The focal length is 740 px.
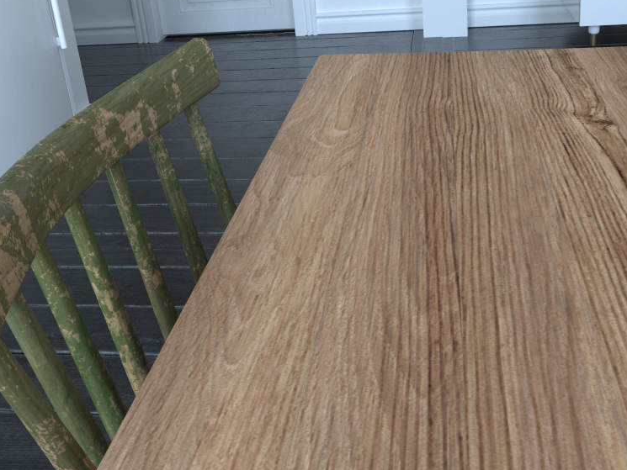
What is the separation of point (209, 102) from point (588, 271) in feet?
8.99

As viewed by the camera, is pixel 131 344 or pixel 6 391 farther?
pixel 131 344

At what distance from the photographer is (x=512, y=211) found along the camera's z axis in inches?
23.3

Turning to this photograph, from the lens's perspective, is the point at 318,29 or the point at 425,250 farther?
the point at 318,29

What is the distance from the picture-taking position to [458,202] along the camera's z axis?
0.61 metres

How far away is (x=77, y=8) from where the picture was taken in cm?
412

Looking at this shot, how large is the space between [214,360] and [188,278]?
147 cm

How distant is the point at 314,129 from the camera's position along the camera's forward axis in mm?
777

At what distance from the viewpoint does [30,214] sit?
19.4 inches

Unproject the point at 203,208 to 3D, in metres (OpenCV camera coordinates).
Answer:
(-0.33, -0.08, 2.24)

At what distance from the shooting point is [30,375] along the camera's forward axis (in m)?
1.64

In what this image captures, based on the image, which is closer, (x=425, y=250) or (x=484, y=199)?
(x=425, y=250)

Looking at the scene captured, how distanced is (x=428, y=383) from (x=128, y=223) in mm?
328

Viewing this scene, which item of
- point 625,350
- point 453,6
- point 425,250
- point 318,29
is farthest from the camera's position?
point 318,29

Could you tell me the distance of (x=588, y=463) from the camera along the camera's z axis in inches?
14.7

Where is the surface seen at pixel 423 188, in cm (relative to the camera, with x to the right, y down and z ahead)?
(9, -4, 64)

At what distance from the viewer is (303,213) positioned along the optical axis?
24.2 inches

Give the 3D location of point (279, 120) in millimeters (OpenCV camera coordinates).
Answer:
(-131, -441, 2846)

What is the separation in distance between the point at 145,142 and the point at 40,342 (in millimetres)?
2373

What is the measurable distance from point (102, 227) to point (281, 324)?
1.81 metres

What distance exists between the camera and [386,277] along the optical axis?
525 millimetres

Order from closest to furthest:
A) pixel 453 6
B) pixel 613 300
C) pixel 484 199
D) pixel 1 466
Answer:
pixel 613 300
pixel 484 199
pixel 1 466
pixel 453 6

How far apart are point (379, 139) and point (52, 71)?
77.5 inches
